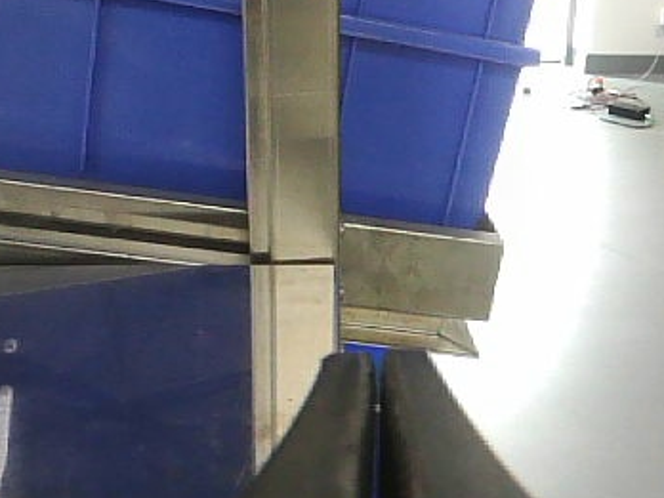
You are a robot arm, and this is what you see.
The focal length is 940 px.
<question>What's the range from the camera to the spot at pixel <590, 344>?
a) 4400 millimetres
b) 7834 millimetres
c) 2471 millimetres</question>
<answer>c</answer>
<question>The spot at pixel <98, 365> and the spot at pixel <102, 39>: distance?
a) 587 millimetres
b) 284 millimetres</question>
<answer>b</answer>
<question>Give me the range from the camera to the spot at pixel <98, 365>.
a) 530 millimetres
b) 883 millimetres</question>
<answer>a</answer>
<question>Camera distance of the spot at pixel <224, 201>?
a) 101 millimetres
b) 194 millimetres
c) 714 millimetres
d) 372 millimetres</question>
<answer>c</answer>
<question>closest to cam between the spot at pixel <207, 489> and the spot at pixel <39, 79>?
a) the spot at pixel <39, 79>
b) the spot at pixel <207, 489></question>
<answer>b</answer>
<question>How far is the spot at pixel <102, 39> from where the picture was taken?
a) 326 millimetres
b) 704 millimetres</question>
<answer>b</answer>
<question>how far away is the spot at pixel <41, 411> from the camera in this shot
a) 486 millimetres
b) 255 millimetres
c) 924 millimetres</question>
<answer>a</answer>
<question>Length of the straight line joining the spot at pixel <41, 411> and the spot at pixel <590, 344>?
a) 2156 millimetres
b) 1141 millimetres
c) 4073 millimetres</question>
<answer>a</answer>
